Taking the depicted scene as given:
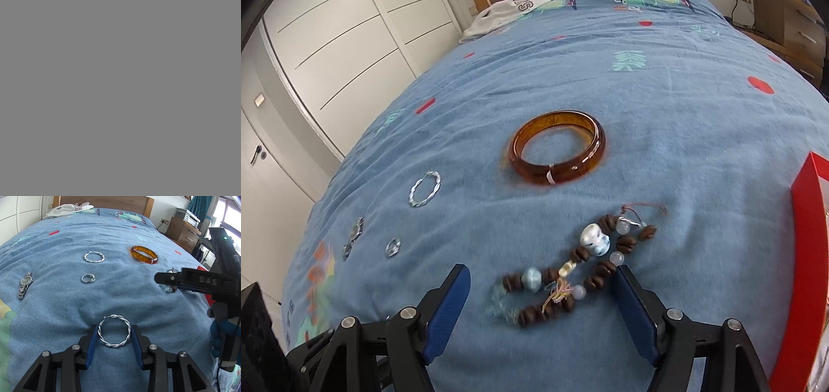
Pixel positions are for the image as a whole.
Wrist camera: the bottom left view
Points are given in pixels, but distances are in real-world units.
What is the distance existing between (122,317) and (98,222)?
612mm

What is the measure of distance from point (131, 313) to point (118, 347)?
46 mm

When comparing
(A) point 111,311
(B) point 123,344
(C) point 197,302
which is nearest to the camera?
(B) point 123,344

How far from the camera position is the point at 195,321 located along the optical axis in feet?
0.448

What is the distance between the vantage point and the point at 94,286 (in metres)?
0.141

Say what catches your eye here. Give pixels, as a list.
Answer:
- wooden headboard (103, 197)
- amber bangle (144, 254)
- small silver ring (87, 278)
- silver watch (24, 285)
- twisted silver hoop (114, 331)

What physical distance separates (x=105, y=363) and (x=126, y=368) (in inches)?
0.85

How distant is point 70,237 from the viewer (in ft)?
0.772

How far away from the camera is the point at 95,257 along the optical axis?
0.191 m

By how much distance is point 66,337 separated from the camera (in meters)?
0.089

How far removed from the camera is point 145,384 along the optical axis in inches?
2.91

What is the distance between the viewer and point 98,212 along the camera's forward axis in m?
0.919

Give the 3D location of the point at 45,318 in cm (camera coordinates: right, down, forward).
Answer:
(-8.5, 2.7, 9.3)

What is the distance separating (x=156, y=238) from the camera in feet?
1.754

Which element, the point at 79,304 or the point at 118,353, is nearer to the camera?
the point at 118,353

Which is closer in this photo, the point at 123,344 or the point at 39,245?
the point at 123,344

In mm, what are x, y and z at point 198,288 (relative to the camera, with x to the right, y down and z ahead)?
(88, -7, 92)

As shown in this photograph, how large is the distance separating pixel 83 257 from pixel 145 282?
123mm
